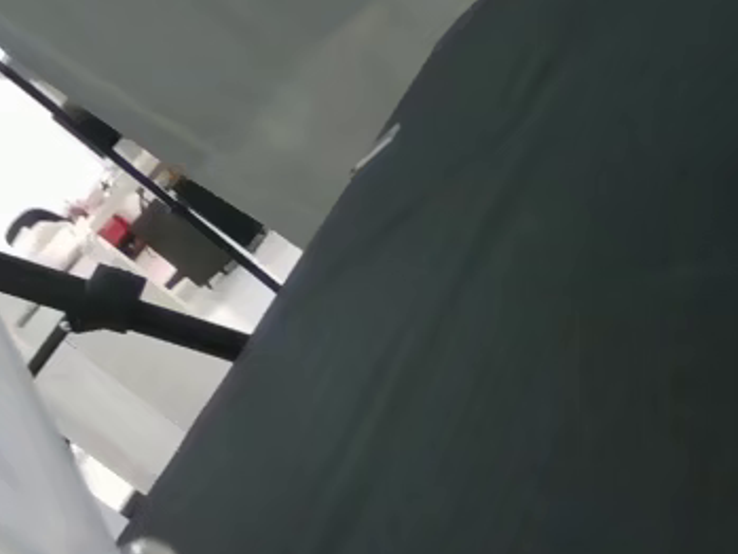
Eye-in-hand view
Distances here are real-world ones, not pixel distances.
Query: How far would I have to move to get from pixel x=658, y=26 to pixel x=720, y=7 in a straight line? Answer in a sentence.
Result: The direct distance between pixel x=658, y=26 and pixel x=720, y=7 works out to 4.6 centimeters.
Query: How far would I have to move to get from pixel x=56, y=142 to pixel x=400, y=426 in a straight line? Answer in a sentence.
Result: The direct distance between pixel x=56, y=142 and pixel x=400, y=426 works out to 516.4 centimeters.
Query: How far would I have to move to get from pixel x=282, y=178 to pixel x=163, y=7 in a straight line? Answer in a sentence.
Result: The direct distance between pixel x=282, y=178 and pixel x=163, y=7 works out to 40.2 centimeters.
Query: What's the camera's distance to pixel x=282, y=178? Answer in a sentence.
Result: In this image, the depth of pixel x=282, y=178 is roughly 228.5 centimeters.
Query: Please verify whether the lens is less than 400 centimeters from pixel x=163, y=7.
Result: Yes
